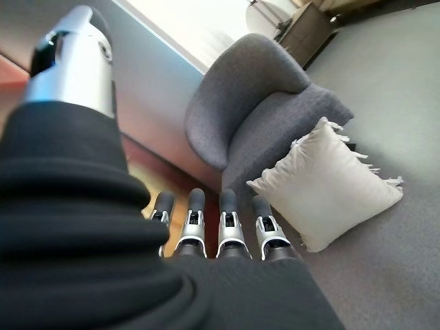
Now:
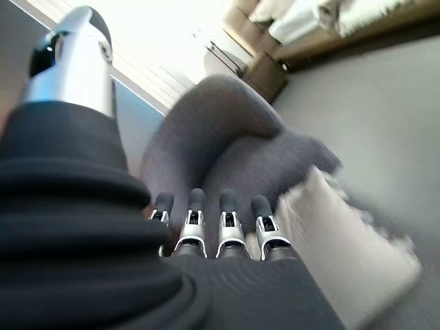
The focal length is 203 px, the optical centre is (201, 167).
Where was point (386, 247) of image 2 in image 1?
[372, 180]
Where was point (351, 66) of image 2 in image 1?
[397, 20]
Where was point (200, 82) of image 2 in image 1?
[237, 41]
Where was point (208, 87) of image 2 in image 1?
[244, 47]
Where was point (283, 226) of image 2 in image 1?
[292, 162]
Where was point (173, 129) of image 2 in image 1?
[212, 87]
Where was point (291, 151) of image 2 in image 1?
[308, 104]
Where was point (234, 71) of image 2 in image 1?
[276, 24]
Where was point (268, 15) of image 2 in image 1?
out of view
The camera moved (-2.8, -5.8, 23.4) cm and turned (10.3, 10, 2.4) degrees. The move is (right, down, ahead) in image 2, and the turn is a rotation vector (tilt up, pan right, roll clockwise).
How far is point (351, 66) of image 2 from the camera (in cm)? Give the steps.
Same point in image 1: (397, 20)
Lens distortion: too large to triangulate
Estimated depth ≈ 128.5 cm
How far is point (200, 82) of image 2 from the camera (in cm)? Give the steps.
Same point in image 1: (237, 41)
Lens distortion: small
Corrected for the turn = (237, 41) rotated by (-10.3, -10, -2.4) degrees = (196, 88)
Parallax in y = 88 - 82 = 6 px, too small to triangulate
Estimated depth ≈ 103.5 cm
